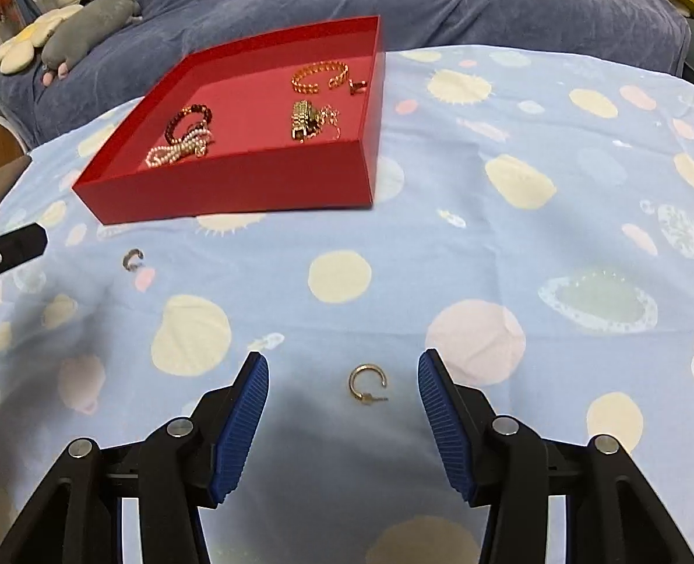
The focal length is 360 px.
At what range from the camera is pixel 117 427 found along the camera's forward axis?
15.9cm

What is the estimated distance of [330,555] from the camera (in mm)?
118

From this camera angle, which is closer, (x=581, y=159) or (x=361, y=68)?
(x=581, y=159)

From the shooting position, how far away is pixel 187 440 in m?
0.07

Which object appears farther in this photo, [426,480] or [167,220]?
[167,220]

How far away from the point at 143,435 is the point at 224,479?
4.85 inches

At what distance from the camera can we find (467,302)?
173 millimetres

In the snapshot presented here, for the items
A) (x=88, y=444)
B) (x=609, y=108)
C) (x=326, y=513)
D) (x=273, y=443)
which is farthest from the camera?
(x=609, y=108)

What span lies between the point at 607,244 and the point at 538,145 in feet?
0.32

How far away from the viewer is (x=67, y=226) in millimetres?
274

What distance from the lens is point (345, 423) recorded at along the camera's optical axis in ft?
0.49

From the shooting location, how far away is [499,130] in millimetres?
242

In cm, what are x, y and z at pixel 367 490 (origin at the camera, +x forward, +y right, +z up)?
(13.2, 0.9, -8.8)

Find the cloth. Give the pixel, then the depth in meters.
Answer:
[458, 259], 0.187 meters

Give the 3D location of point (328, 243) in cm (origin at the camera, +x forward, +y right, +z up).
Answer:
(20.8, -1.1, 2.2)

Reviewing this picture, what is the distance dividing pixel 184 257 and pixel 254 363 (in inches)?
5.56

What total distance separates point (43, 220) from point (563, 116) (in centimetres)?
53.5

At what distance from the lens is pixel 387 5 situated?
60.9 cm
